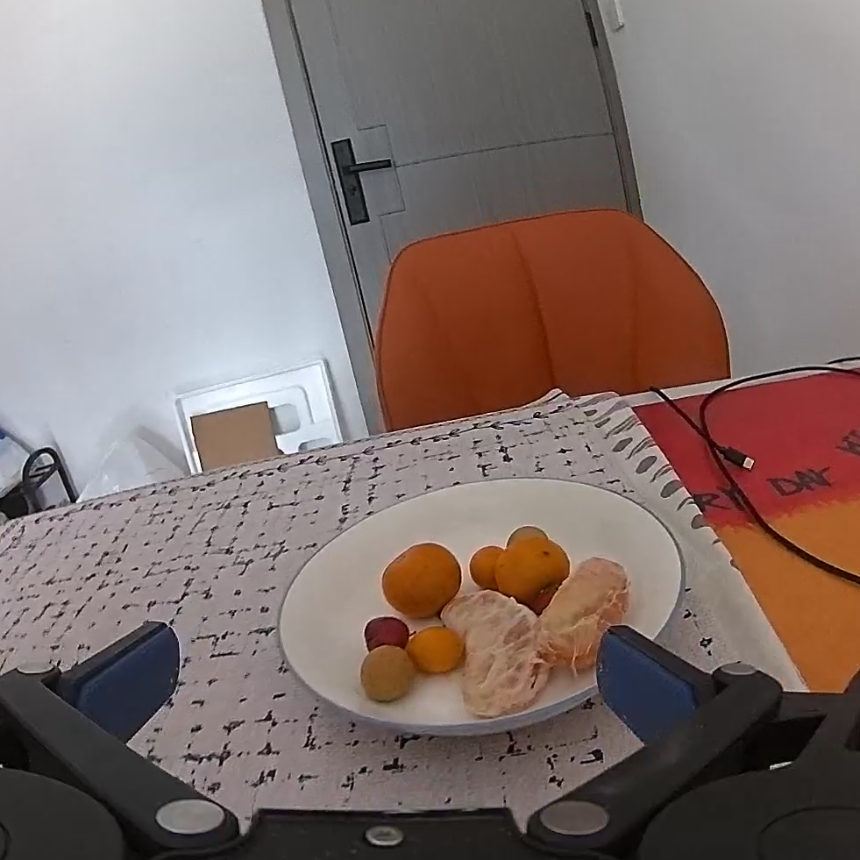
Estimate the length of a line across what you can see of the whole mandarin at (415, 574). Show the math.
True size ≈ 3.7 cm
Edge pixels: (397, 556), (446, 604)
Apparent size = sqrt((446 - 397)^2 + (604 - 556)^2) = 69 px
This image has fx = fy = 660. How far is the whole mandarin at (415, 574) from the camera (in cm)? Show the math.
Distance from the camera = focal length * true size / apparent size = 660 * 3.7 / 69 = 35.4 cm
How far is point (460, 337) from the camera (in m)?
0.832
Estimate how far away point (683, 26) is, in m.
1.012
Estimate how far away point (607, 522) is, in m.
0.358
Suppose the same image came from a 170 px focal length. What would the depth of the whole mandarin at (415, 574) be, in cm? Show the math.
Distance from the camera = focal length * true size / apparent size = 170 * 3.7 / 69 = 9.1 cm
